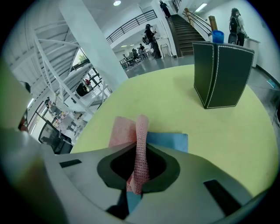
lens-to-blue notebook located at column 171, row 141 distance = 90 millimetres.
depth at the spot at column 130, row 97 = 250 millimetres.
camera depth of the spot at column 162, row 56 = 2089 millimetres.
